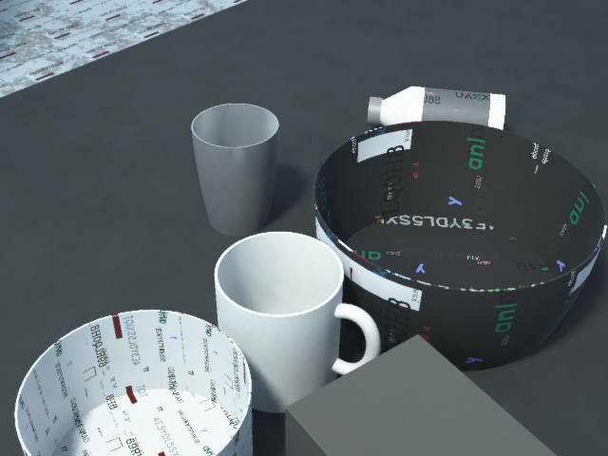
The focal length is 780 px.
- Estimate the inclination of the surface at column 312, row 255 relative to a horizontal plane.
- 90°
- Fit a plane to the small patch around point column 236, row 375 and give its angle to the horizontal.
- 89°
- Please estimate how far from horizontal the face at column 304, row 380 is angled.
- 90°
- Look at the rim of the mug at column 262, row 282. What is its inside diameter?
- 0.08 metres
